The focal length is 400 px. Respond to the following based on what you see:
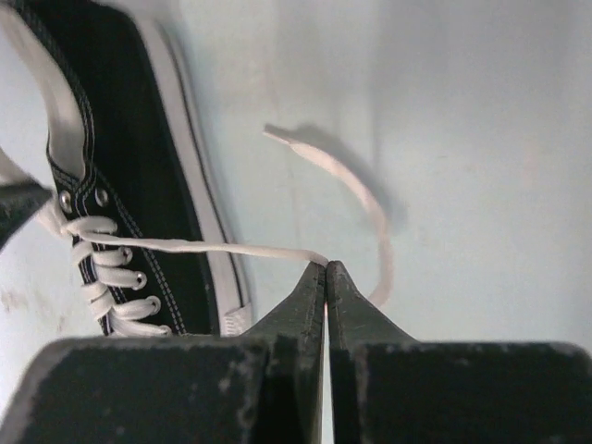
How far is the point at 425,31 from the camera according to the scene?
17.2 centimetres

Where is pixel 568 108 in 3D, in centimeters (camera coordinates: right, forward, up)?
(11.0, 15.2, 4.6)

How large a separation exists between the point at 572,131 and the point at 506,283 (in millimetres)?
70

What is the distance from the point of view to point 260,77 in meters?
0.213

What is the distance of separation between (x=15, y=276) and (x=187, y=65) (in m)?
0.243

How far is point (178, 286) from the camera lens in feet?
0.713

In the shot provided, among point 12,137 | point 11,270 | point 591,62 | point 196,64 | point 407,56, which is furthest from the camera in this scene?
point 11,270

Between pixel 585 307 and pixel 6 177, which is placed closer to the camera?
pixel 585 307

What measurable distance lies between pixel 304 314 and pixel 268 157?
138 millimetres

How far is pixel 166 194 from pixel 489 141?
16.0 centimetres

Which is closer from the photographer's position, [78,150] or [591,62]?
[591,62]

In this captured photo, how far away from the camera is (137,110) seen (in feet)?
0.687

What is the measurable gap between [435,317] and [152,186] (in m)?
0.158

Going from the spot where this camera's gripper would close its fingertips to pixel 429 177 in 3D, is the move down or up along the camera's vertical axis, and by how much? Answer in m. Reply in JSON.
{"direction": "up", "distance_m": 0.039}

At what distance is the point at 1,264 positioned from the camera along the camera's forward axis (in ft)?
1.150

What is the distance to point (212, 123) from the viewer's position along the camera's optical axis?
0.758 feet

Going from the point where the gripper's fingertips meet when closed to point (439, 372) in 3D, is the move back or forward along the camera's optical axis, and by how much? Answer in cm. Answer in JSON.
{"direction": "back", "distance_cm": 11.7}

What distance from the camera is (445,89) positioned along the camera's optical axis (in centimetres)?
17.2

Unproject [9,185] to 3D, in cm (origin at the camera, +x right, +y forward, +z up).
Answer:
(-13.6, 19.9, 1.7)

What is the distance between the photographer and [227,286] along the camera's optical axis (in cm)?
22.0

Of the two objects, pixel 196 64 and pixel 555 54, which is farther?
pixel 196 64

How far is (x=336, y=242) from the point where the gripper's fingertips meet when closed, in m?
0.060

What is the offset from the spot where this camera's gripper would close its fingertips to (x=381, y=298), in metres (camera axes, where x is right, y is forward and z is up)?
(0.033, 0.051, -0.021)

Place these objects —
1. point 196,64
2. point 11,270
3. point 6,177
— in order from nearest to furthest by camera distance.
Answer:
point 6,177, point 196,64, point 11,270

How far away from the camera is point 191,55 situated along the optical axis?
23.0cm

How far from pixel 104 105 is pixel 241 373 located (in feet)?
0.683

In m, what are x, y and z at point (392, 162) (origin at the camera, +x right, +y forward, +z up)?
(0.046, 0.188, 0.029)
